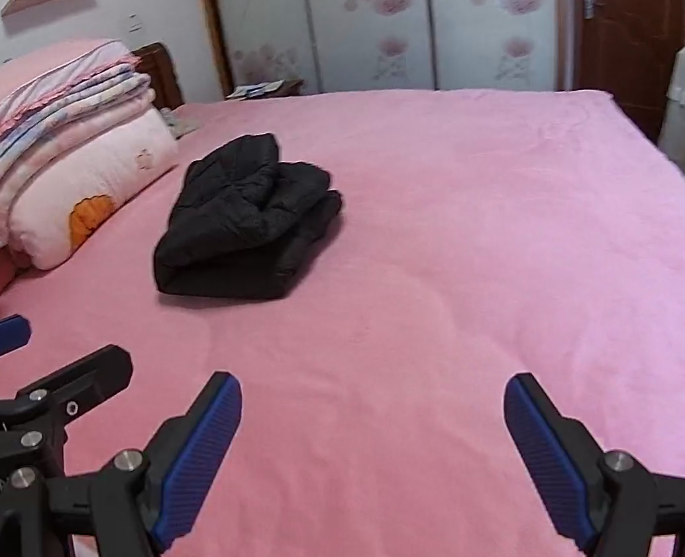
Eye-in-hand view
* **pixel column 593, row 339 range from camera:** 43 cm
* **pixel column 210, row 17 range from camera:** 208 cm
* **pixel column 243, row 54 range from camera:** 231 cm
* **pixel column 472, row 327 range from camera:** 50 cm
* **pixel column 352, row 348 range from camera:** 51 cm
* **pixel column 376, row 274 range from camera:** 61 cm
